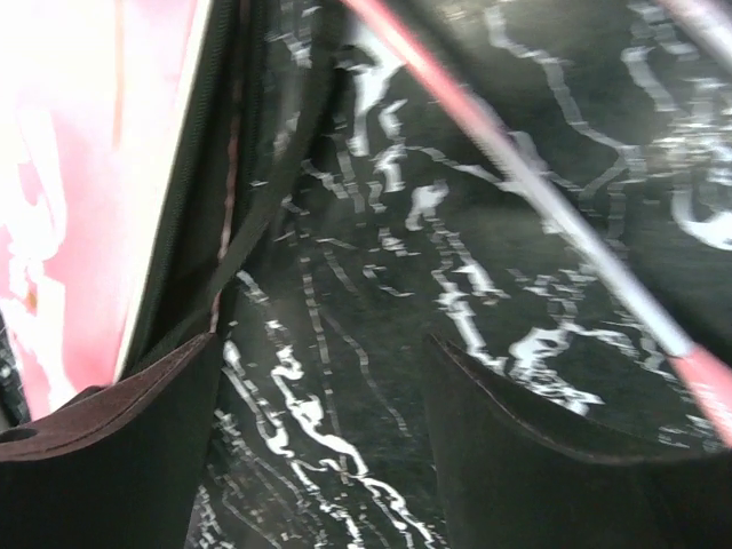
Prompt: From where this photo was taken, how far away is the spot at (348, 125) (centimetres)? Spell it out.
Response: twenty centimetres

Prompt: So how far is the spot at (256, 328) from the spot at (371, 191) (centimetres)? Spell it out.
Response: eleven centimetres

Prompt: how far away is the spot at (300, 383) from the spot at (405, 300)
Use centimetres. Spell it out.
Response: nine centimetres

Prompt: What is the depth value of the spot at (334, 289) (centimetres)? Spell it out.
Response: twenty-four centimetres

Prompt: which one is more distant the spot at (62, 233) or the spot at (405, 300)
Response: the spot at (62, 233)

